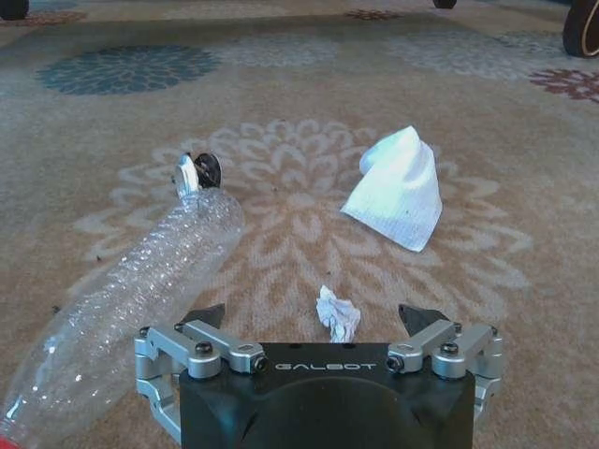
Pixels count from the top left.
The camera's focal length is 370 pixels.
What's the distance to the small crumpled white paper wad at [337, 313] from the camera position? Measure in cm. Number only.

27.0

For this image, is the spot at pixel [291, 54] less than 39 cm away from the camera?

no

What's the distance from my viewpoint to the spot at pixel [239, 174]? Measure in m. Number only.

0.448

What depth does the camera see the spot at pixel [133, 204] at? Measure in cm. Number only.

40.0

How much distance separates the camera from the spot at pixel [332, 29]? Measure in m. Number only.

1.096

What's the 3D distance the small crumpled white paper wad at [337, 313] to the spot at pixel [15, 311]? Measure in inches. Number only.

10.0

